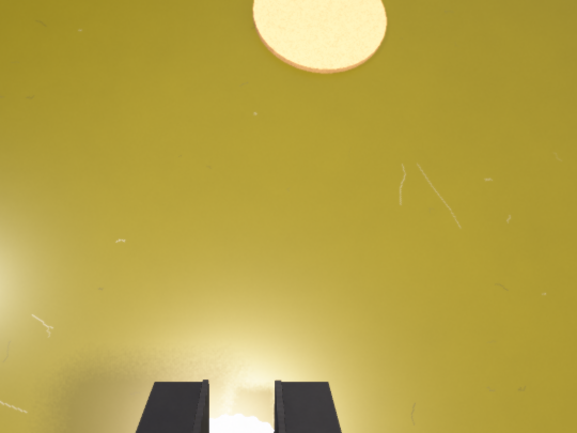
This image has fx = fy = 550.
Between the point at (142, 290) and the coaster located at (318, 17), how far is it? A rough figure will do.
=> 20cm
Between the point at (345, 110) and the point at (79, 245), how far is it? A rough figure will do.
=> 17cm
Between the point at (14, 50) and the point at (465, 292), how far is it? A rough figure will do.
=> 29cm
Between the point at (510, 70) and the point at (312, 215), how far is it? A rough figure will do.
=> 17cm
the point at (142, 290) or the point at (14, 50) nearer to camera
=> the point at (142, 290)
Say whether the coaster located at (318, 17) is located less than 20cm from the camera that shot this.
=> no
